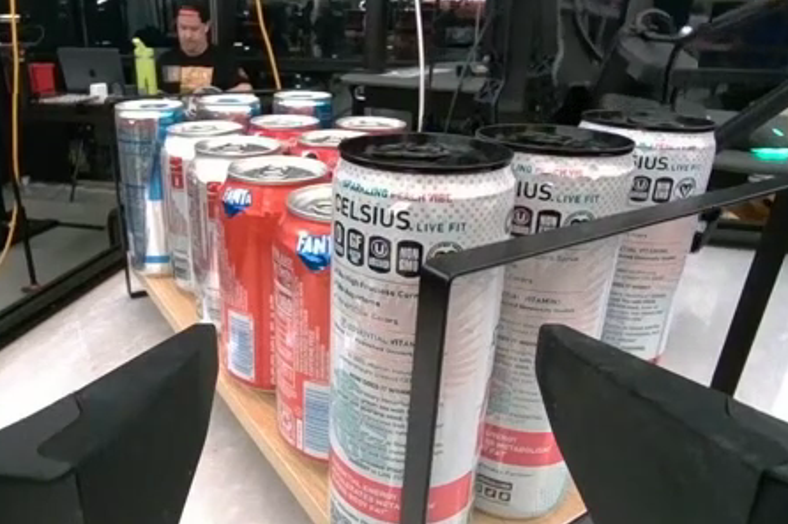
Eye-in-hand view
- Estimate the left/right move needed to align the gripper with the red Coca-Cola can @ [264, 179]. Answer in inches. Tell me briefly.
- I'd say 1.5 inches left.
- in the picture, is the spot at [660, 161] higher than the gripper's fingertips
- Yes.
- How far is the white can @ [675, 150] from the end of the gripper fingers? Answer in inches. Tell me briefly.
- About 7.5 inches.
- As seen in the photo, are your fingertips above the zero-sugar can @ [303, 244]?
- No.
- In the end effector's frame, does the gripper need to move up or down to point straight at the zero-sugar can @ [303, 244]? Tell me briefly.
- Move the gripper down.
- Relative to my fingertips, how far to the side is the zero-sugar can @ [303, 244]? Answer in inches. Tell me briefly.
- Best guess: 0.7 inches left.
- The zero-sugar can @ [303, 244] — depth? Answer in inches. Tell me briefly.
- I'd say 9.0 inches.
